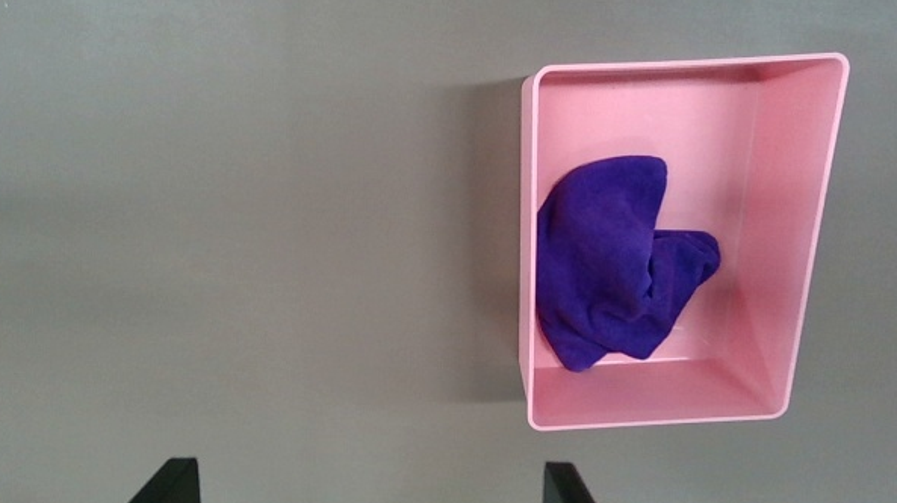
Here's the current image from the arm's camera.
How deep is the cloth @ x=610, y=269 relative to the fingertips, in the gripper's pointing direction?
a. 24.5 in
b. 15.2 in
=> b.
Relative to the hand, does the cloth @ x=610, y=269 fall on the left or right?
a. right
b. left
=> a.
